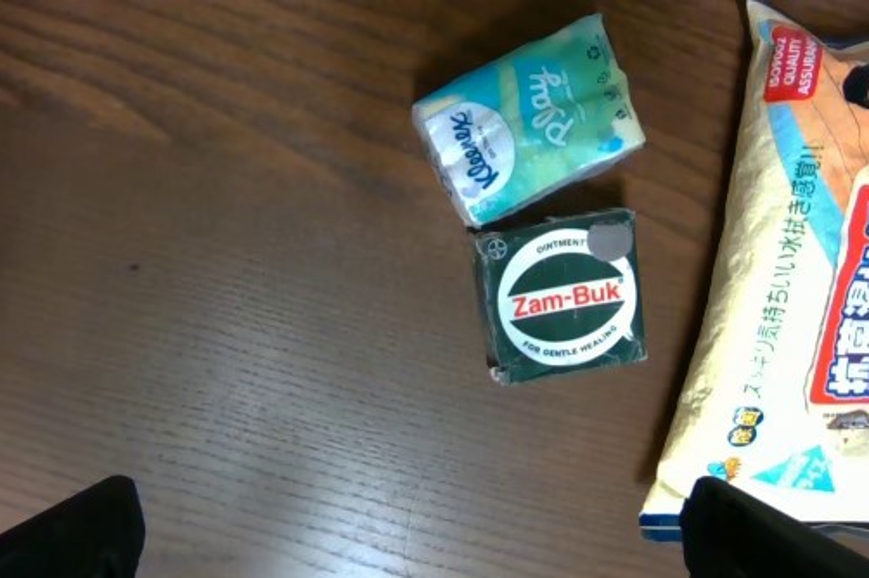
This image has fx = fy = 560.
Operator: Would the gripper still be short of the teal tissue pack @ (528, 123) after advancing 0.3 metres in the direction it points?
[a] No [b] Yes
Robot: [a] No
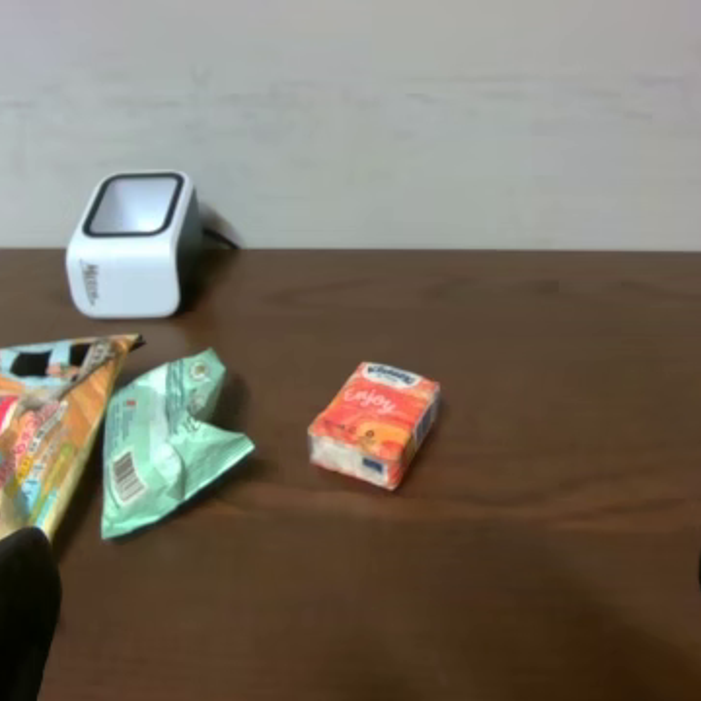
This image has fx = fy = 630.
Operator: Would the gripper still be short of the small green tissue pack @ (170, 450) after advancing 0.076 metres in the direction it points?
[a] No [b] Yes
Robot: [b] Yes
